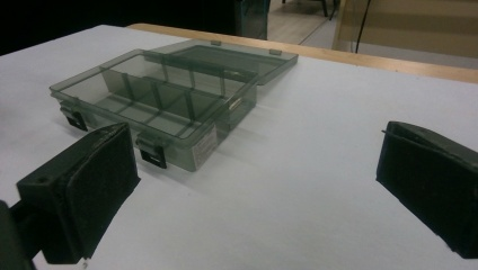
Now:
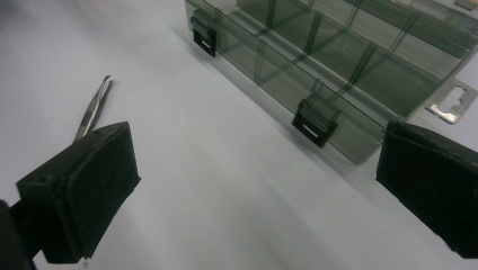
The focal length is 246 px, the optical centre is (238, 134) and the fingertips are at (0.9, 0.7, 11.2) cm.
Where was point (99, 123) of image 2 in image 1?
out of view
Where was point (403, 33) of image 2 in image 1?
[221, 78]
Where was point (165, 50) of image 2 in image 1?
[46, 137]
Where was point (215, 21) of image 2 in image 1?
[77, 106]
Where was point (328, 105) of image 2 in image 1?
[150, 136]
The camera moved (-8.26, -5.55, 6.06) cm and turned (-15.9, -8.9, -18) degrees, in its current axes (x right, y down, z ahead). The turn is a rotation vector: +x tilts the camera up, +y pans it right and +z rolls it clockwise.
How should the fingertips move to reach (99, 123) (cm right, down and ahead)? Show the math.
Same point in image 1: out of view, so can't triangulate
Estimated depth ≈ 16.8 cm
Right of the camera = (x - centre x) · depth / focal length = (99 - 238) · 16.8 / 246 = -9.5 cm
Down from the camera = (y - centre y) · depth / focal length = (123 - 134) · 16.8 / 246 = -0.8 cm
From the fingertips = (right, down, depth) - fingertips = (-9.5, -0.8, 16.8) - (0.9, 0.7, 11.2) = (-10.4, -1.5, 5.6) cm
Would closing now pinch that exact spot? no
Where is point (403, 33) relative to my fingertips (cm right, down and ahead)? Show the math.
Same point in image 1: (221, 78)
Lens distortion: small
Without the rotation = (221, 78) rotated by (15.9, 8.9, 18) degrees = (291, 3)
Parallax in x = 291 - 403 = -112 px
Pixels from centre = 291 - 238 = 53 px
Depth = (focal length · move right - pixels from centre · move ahead) / parallax = (246 · (-8.26) - 53 · 6.06) / (-112) = (-2031.96 - 321.18) / (-112) = -2353.14 / (-112) = 21.0 cm
Right of the camera ≈ 14.2 cm
Down from the camera ≈ -8.8 cm
From the fingertips = (right, down, depth) - fingertips = (14.2, -8.8, 21.0) - (0.9, 0.7, 11.2) = (13.3, -9.5, 9.8) cm
Would closing now pinch that exact spot? no
